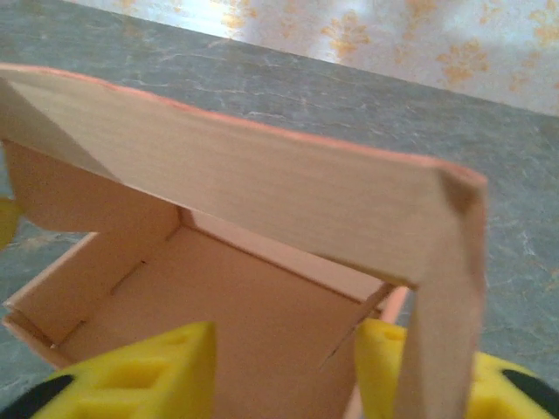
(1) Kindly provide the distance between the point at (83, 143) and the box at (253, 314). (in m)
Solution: roughly 0.139 meters
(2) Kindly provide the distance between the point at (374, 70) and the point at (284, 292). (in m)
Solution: roughly 0.345 meters
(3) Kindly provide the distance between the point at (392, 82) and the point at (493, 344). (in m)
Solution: roughly 0.322 meters
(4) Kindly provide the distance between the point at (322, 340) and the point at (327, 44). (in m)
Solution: roughly 0.366 meters
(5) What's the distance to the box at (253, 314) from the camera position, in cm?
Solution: roughly 19.0 centimeters
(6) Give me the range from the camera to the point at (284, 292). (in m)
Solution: roughly 0.199 meters
